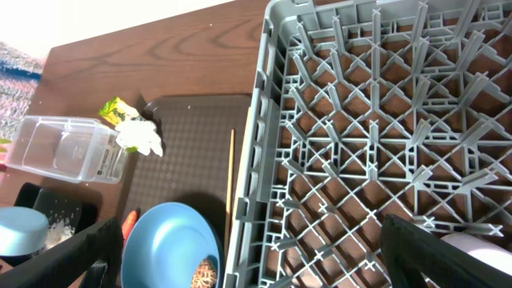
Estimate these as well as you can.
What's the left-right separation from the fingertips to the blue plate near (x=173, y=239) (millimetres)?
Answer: left 152 mm
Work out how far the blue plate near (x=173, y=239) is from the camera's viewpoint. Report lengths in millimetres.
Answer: 482 mm
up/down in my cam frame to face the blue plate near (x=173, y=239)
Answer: down
